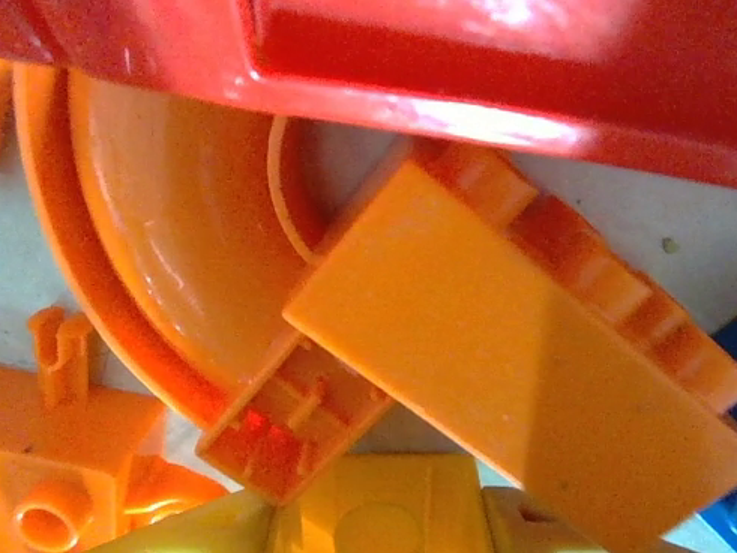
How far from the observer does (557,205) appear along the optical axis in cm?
6.6

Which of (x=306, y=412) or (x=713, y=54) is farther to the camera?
(x=306, y=412)

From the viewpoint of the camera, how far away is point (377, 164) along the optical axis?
0.073m

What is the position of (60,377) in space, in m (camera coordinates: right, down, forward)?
(-0.048, 0.016, 0.092)

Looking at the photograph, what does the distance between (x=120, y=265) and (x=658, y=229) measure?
73 millimetres

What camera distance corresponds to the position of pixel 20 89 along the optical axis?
68mm

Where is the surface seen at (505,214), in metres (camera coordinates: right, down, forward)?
(0.012, -0.006, 0.054)

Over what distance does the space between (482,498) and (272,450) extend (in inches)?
1.24

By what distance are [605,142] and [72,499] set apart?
0.270 feet

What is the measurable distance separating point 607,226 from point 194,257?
56mm

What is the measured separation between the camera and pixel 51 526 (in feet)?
0.274

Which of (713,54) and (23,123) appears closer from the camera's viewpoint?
(713,54)

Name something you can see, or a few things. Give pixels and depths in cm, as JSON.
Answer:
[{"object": "yellow brick", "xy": [377, 546], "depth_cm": 7.4}]

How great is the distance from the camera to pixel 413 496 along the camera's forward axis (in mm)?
82

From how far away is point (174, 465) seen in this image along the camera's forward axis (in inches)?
3.88

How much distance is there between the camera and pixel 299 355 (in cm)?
7.0

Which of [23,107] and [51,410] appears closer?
[23,107]

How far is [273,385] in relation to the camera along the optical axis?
0.072 m
